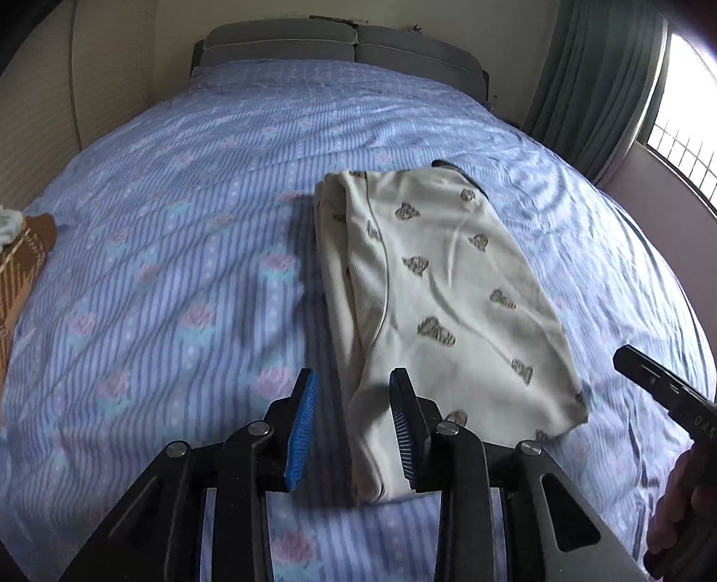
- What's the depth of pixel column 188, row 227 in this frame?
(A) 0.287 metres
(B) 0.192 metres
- B
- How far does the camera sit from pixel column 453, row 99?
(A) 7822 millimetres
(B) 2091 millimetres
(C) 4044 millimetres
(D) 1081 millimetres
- D
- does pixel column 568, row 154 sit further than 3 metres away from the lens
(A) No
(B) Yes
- A
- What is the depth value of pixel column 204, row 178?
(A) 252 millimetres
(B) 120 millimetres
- A
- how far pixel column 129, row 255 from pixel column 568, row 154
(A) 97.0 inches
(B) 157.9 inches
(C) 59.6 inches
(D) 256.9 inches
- A
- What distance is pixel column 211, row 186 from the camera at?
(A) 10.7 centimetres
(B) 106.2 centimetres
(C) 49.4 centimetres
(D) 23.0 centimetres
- D
